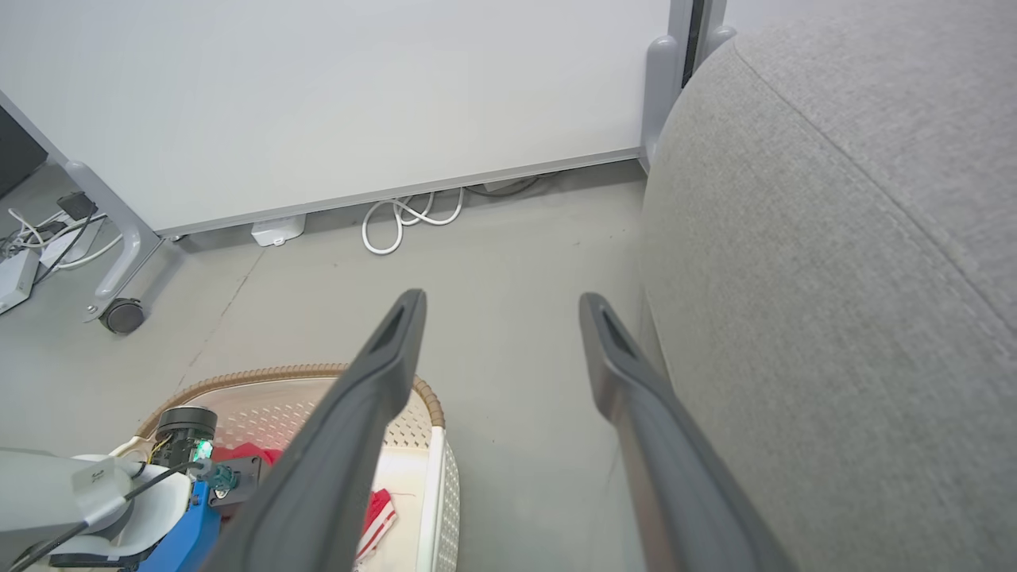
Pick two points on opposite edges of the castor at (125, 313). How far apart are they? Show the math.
Real size ≈ 6.7 cm
Edge pixels: (111, 331), (137, 299)
Size in pixels = sqrt((137 - 111)^2 + (331 - 299)^2) = 41 px
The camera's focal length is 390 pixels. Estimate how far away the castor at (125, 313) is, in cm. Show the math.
Distance from the camera = focal length * real size / size in pixels = 390 * 6.7 / 41 = 63.7 cm
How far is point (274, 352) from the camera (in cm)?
58.0
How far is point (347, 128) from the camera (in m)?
0.594
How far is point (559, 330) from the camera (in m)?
0.524
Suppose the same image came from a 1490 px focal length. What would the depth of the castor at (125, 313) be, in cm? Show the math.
Distance from the camera = focal length * real size / size in pixels = 1490 * 6.7 / 41 = 243.5 cm
